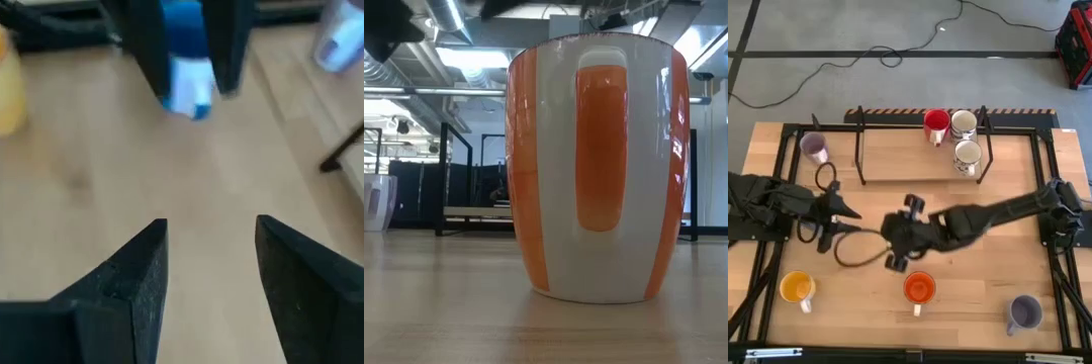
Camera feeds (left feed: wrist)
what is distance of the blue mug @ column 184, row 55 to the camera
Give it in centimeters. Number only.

32.9

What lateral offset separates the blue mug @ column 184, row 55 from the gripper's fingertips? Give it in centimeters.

0.5 left

